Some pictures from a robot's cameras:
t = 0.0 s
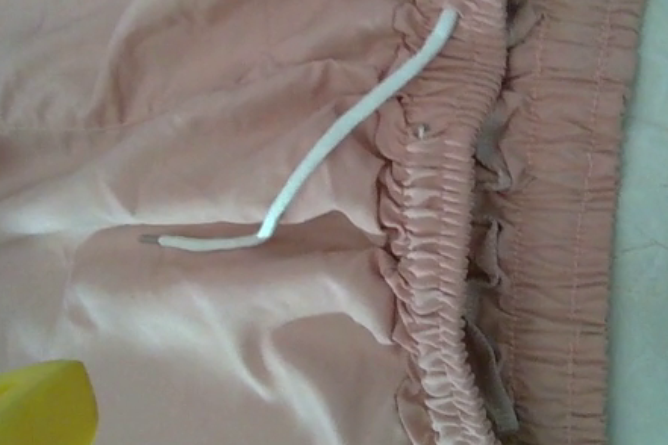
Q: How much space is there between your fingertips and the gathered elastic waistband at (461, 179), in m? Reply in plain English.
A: About 0.106 m straight-line.
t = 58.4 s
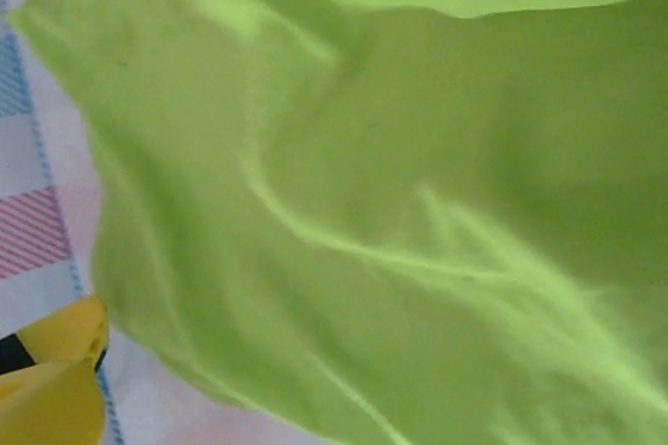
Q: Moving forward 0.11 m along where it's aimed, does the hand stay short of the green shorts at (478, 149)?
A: Nope
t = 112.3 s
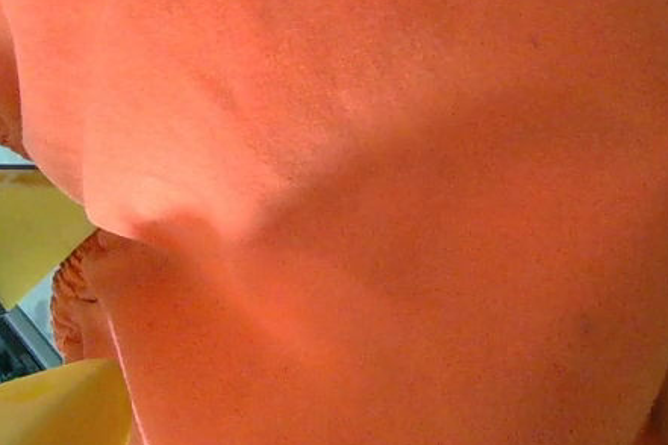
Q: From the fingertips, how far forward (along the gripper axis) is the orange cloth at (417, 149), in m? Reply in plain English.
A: 0.007 m from the fingertips.
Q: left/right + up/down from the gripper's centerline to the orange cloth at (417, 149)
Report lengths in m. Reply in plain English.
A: 0.004 m to the right and 0.038 m up, roughly.
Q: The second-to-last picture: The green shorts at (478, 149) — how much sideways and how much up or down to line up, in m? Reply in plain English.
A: Correction is 0.023 m to the right and 0.010 m up.
